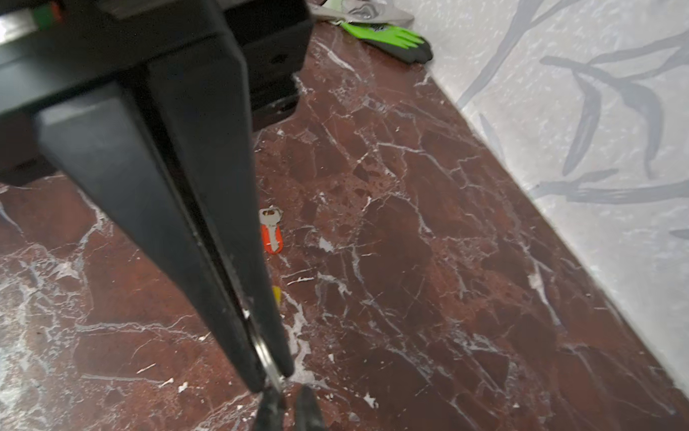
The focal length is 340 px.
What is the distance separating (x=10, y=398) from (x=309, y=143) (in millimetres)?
404

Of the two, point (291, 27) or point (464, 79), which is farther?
point (464, 79)

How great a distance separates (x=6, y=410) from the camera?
22.1 centimetres

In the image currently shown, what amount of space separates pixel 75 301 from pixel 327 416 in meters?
0.251

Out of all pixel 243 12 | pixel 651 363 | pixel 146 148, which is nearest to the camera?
pixel 146 148

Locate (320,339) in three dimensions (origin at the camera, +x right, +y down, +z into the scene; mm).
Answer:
(-28, 117, 350)

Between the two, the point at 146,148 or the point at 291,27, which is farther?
the point at 291,27

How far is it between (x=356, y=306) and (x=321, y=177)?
6.63 inches

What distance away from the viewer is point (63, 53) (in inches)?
2.35

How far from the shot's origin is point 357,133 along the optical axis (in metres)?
0.536

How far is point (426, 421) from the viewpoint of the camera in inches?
13.91

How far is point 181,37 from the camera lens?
0.067m

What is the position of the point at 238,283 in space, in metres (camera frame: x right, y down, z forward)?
(-0.027, 0.016, 0.081)

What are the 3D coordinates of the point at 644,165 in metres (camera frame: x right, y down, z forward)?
(0.383, -0.063, 0.523)

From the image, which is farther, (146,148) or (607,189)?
(607,189)

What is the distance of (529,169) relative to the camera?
633mm

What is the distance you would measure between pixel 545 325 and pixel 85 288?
0.524 meters

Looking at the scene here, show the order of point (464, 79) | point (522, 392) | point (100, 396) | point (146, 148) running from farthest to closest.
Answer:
point (464, 79) → point (522, 392) → point (100, 396) → point (146, 148)

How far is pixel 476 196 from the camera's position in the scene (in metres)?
0.558

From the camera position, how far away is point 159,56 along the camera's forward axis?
65 mm

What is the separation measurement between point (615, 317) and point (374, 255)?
13.49 inches

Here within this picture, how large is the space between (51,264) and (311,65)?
0.474 meters

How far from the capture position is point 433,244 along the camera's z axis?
47.5 centimetres
